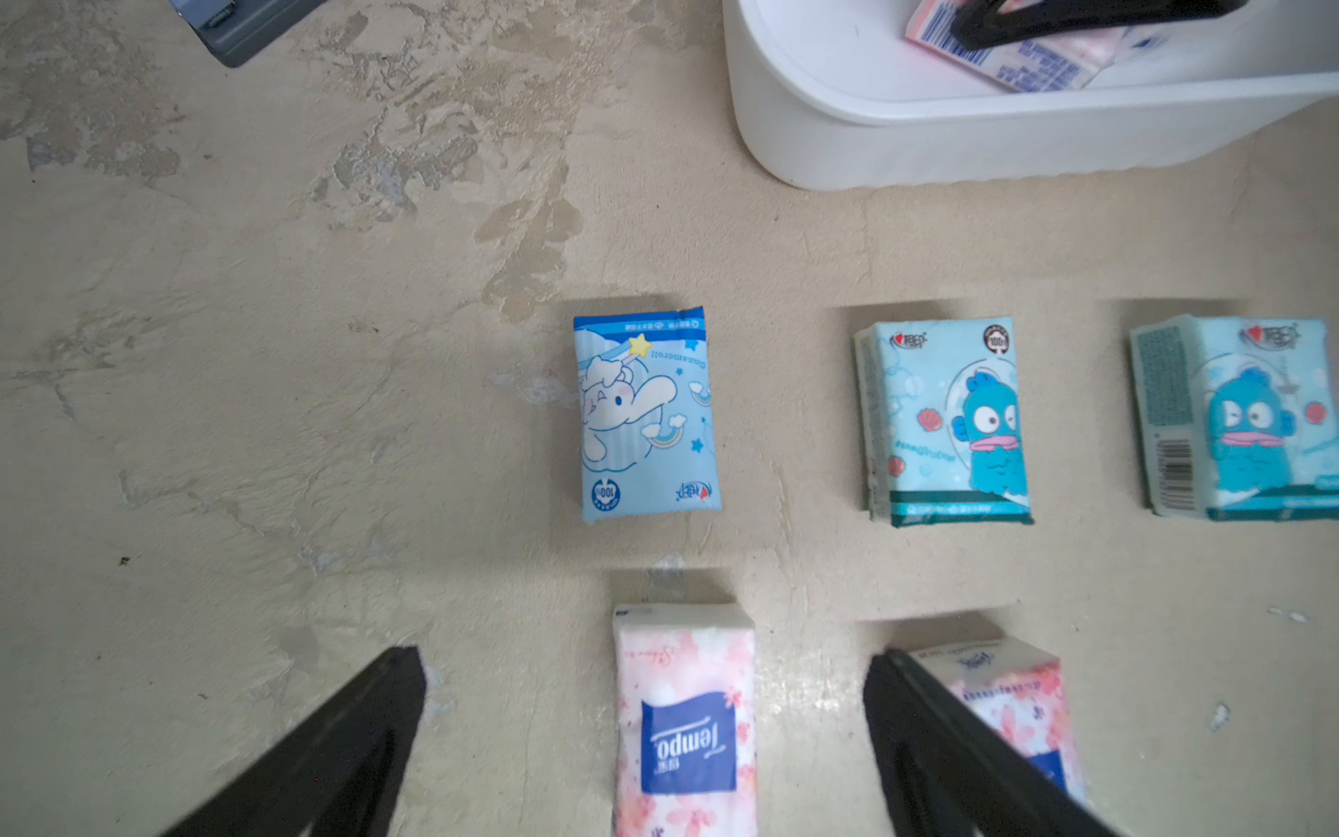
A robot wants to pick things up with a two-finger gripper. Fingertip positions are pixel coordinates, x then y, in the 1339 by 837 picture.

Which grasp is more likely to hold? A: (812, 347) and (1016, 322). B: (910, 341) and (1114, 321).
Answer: A

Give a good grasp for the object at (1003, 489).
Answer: [[895, 310], [930, 543]]

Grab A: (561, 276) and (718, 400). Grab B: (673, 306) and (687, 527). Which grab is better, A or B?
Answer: B

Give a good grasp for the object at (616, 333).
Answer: [[559, 424], [732, 409]]

